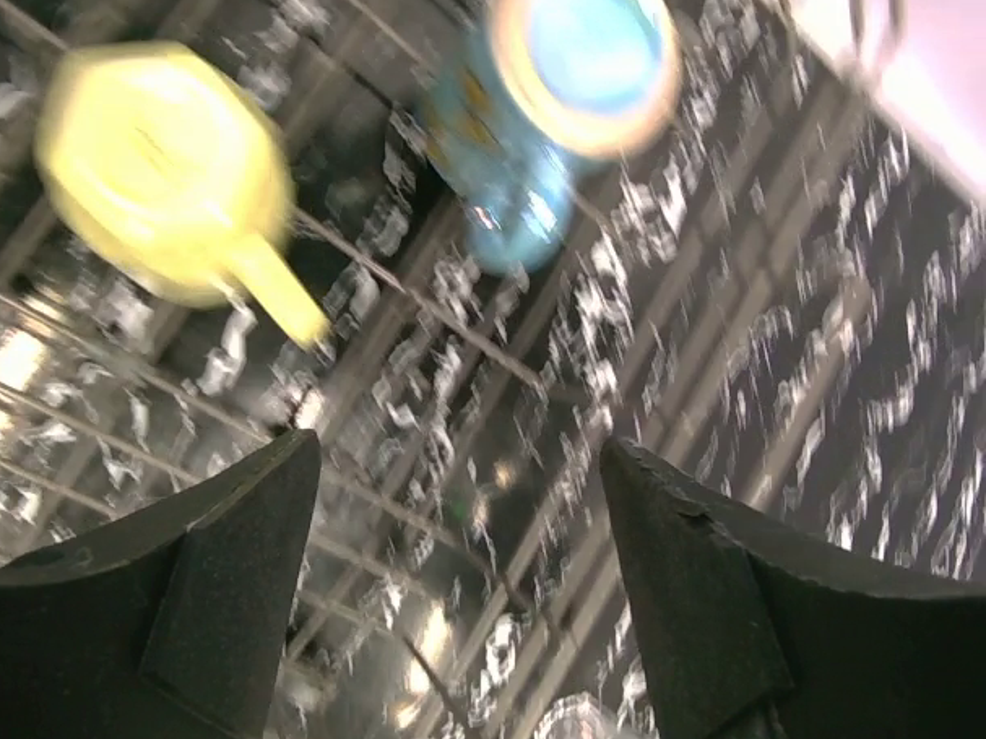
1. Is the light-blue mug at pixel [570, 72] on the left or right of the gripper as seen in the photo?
right
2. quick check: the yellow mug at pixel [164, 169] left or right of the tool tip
left
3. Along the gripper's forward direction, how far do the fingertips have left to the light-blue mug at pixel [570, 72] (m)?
approximately 0.166 m
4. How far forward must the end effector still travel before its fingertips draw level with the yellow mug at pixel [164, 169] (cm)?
approximately 9.3 cm
